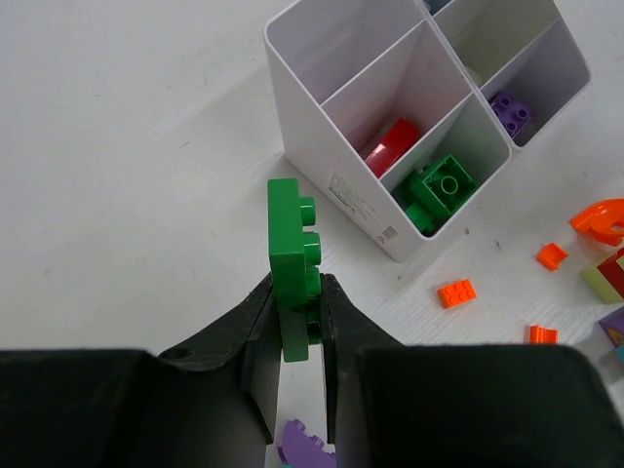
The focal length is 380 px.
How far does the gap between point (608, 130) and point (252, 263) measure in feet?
1.130

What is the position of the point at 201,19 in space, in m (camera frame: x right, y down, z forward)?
(-0.113, -0.218, 0.376)

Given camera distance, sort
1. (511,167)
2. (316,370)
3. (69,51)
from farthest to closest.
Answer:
(69,51)
(511,167)
(316,370)

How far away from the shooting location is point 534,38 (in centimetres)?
26.2

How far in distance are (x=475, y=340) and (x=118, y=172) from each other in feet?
1.060

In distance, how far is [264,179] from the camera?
0.326 meters

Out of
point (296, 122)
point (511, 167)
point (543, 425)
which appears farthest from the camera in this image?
point (511, 167)

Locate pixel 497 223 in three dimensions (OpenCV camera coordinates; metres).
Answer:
(0.153, -0.013, 0.318)

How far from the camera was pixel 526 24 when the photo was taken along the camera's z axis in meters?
0.286

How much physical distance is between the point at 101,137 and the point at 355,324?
0.333 meters

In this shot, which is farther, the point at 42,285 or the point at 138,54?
the point at 138,54

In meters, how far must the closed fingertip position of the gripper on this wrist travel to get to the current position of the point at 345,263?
0.159

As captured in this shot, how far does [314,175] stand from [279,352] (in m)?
0.208

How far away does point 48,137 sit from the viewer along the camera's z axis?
0.334 metres

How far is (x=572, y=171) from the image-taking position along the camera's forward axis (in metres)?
0.334

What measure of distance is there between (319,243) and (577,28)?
432 millimetres

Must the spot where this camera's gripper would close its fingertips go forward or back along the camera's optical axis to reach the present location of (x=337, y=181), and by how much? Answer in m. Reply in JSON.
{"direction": "forward", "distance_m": 0.124}

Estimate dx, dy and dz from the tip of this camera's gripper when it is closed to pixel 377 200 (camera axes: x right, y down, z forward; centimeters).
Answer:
(4.6, -4.1, 9.3)

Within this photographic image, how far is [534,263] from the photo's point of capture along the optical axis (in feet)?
1.012

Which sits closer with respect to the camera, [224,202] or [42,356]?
[42,356]

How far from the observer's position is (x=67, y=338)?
0.284m

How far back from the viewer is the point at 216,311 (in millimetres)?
293

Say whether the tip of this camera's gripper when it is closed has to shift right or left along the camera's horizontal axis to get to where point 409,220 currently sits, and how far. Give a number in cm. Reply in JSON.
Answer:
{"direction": "right", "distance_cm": 6.3}

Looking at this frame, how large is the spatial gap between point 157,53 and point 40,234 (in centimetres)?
19.7

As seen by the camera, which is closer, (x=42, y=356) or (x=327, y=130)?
(x=42, y=356)

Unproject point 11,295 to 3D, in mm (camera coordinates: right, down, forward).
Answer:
(-236, 44, 293)

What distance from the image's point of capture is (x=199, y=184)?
12.74 inches
